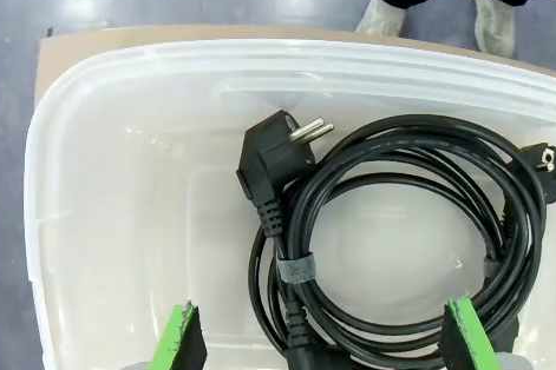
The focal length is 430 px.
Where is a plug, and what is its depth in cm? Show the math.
Pixel: (278, 157)
Edges: (242, 150), (296, 178)
Size in the image = sqrt((296 - 242)^2 + (178 - 150)^2) = 61 px
Real size ≈ 3.3 cm
Depth = focal length * real size / size in the image = 430 * 3.3 / 61 = 23.3 cm
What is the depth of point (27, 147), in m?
0.133
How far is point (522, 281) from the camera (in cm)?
24.3
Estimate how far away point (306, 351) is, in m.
0.231
